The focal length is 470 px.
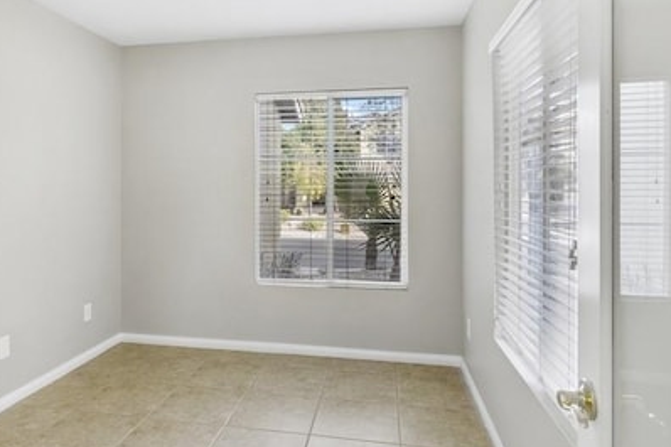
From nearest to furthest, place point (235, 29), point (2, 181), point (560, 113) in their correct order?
point (560, 113) < point (2, 181) < point (235, 29)

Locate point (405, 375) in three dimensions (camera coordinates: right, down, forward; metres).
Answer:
(0.47, 1.06, 3.56)

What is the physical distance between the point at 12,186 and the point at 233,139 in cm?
164

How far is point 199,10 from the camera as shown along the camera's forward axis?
3065mm

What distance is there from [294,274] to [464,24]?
7.56 ft

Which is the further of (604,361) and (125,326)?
(125,326)

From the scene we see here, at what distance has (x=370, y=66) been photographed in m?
3.64

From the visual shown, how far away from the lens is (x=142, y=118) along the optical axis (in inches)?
152

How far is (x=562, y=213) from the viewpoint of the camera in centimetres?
175

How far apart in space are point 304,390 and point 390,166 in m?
1.75

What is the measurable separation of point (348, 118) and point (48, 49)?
223cm

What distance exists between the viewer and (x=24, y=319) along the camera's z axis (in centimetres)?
290

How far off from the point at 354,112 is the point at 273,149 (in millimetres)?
717

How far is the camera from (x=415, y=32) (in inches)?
142

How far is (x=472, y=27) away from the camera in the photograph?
10.2ft

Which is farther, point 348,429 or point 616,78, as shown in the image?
point 348,429

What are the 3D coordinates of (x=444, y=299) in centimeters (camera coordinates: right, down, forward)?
(80, 55, 376)

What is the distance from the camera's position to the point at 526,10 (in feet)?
6.38

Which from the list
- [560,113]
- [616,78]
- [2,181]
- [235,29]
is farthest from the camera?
[235,29]

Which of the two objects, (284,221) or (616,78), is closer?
(616,78)

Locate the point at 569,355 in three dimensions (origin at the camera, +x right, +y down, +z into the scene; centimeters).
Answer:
(74, 41, 167)

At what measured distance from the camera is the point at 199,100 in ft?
12.4

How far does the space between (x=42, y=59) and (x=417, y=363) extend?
11.4 feet
